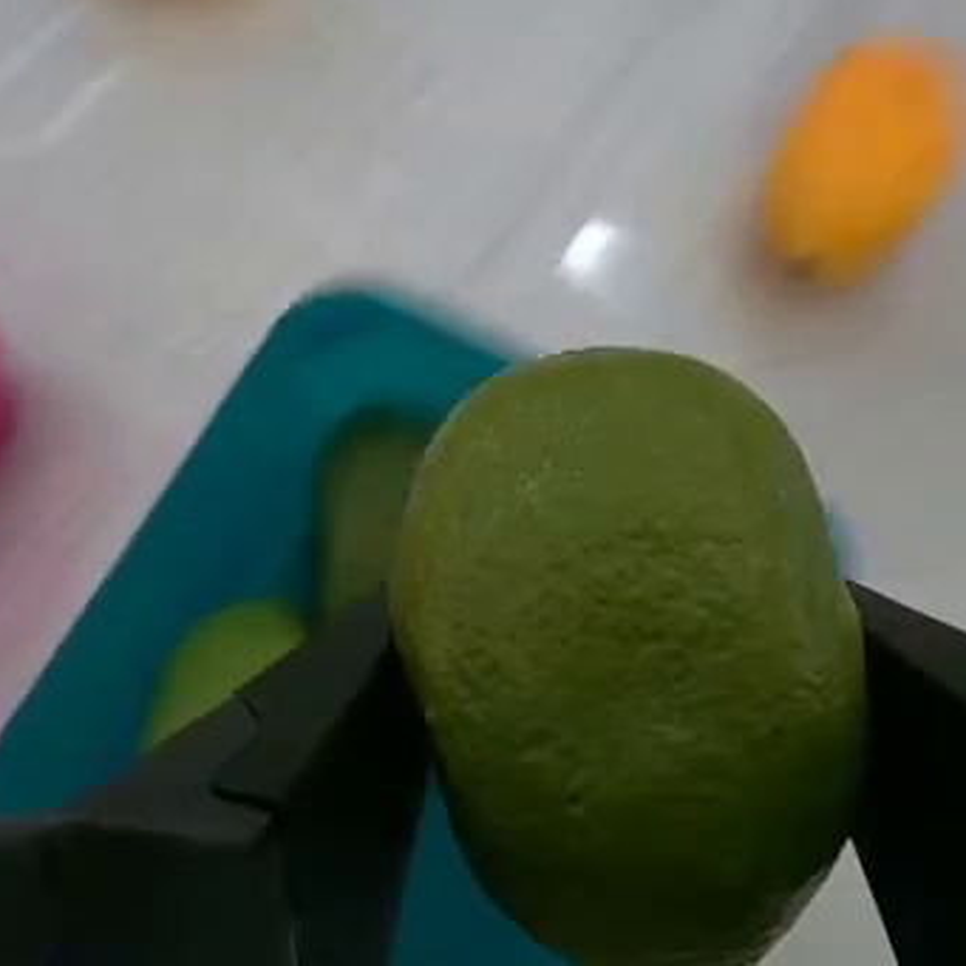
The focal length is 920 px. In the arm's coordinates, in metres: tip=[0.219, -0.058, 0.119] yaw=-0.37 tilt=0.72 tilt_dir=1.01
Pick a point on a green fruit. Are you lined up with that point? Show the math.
Green fruit: at (633, 630)
Where the gripper would land, going straight down: (608, 625)
Gap right in the image ≈ -0.008 m (as if seen from straight overhead; perspective puts the point's pixel right of the landing spot)
Gap up in the image ≈ -0.007 m
Image right, in the arm's axes = (cos(yaw), sin(yaw)) = (cos(-0.37), sin(-0.37)) = (0.932, -0.362)
Image up, in the arm's axes = (-sin(yaw), cos(yaw)) = (0.362, 0.932)
Move = gap right · image right + gap up · image up = -0.008 · (0.932, -0.362) + (-0.007) · (0.362, 0.932) = (-0.010, -0.004) m
New position = tip + move = (0.219, -0.058) + (-0.010, -0.004) = (0.209, -0.062) m
Distance to move = √((-0.010)² + (-0.004)²) = 0.011 m
Lined up (within 0.02 m)? 0.011 < 0.02, so yes
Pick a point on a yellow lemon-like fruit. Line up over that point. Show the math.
Yellow lemon-like fruit: at (865, 162)
Where the gripper would land, going straight down: (608, 625)
Gap right in the image ≈ 0.095 m
Gap up in the image ≈ 0.142 m
Image right, in the arm's axes = (cos(yaw), sin(yaw)) = (cos(-0.37), sin(-0.37)) = (0.932, -0.362)
Image up, in the arm's axes = (-sin(yaw), cos(yaw)) = (0.362, 0.932)
Move = gap right · image right + gap up · image up = 0.095 · (0.932, -0.362) + 0.142 · (0.362, 0.932) = (0.140, 0.098) m
New position = tip + move = (0.219, -0.058) + (0.140, 0.098) = (0.359, 0.040) m
Distance to move = √(0.140² + 0.098²) = 0.171 m
Lined up before moving (within 0.02 m)? 0.171 ≥ 0.02, so no
